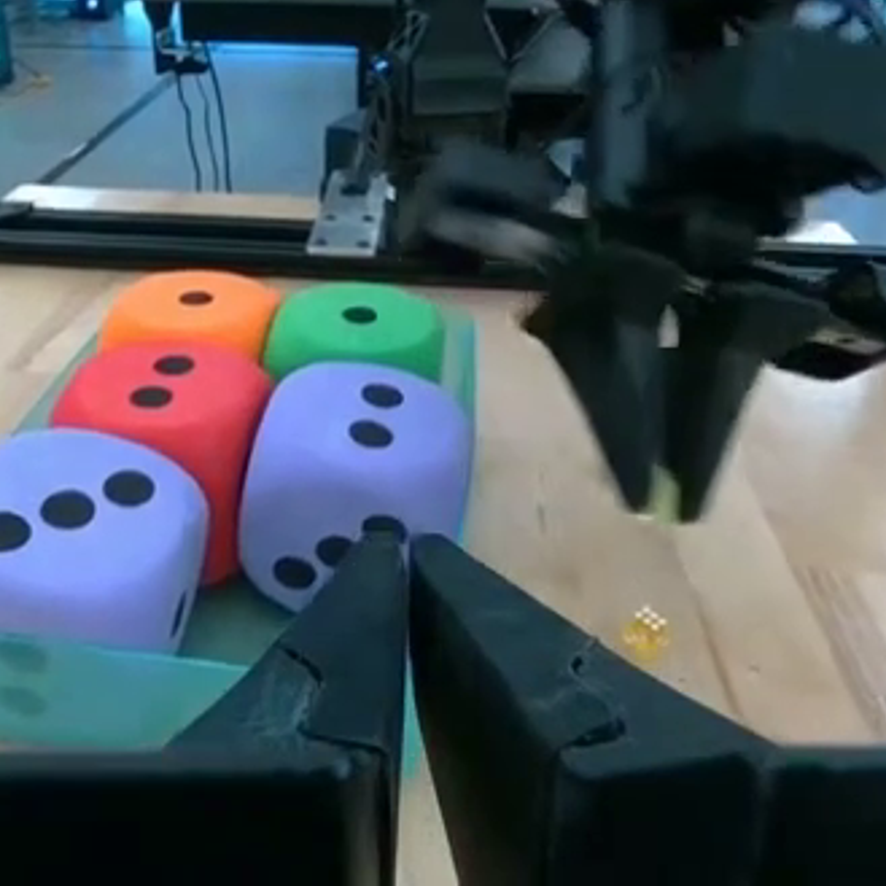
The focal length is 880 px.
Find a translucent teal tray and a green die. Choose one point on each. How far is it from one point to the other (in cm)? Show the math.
Translucent teal tray: at (33, 693), depth ≈ 27.0 cm
Green die: at (346, 321), depth ≈ 39.5 cm
Difference across the image ≈ 16.3 cm
Depth difference = 39.5 - 27.0 = 12.5 cm
Straight-line distance = sqrt(difference across the image^2 + depth difference^2) = sqrt(16.3^2 + 12.5^2) = 20.5 cm
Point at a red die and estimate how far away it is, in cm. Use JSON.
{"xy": [171, 391], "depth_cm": 34.9}
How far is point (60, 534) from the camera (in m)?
0.277
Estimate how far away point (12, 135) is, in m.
3.959
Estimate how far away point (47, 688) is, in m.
0.268
